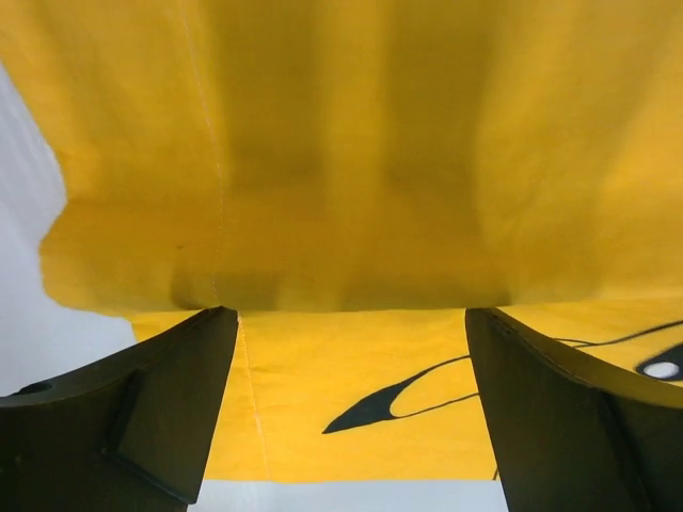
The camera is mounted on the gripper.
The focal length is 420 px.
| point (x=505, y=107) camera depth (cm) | 10.4 |
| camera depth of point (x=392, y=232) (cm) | 12.2 |
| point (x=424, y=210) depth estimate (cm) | 12.2 |
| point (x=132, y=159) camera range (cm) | 11.4 |
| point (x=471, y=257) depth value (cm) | 12.4 |
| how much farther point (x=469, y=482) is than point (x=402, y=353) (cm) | 9.6 |
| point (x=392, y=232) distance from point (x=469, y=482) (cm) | 22.1 |
